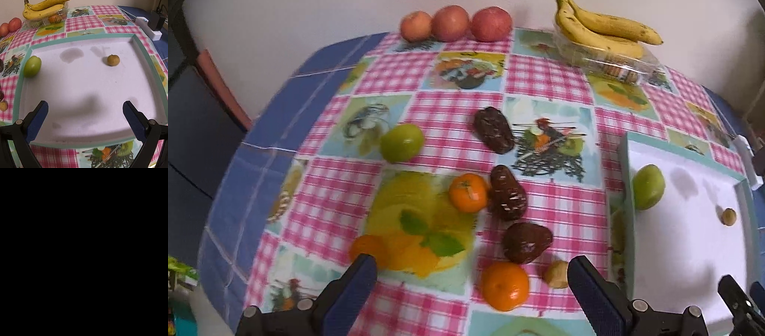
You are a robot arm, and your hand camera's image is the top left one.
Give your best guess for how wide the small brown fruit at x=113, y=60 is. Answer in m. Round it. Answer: 0.03
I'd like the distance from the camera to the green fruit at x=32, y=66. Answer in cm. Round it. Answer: 19
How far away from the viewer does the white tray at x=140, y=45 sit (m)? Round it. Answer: 0.20
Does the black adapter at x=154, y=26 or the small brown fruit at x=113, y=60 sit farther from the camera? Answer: black adapter
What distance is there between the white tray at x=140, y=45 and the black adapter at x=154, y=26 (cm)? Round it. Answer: 12
